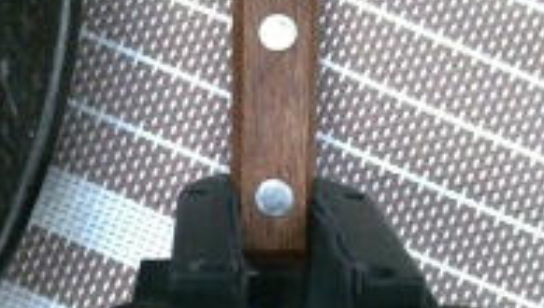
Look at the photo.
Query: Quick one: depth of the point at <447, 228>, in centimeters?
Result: 11.9 centimeters
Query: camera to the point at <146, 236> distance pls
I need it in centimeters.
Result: 11.3 centimeters
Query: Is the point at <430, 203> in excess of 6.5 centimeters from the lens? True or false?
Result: True
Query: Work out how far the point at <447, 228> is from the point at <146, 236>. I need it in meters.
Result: 0.057 meters
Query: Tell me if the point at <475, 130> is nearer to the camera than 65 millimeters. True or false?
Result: False
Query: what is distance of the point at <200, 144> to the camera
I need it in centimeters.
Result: 11.6 centimeters
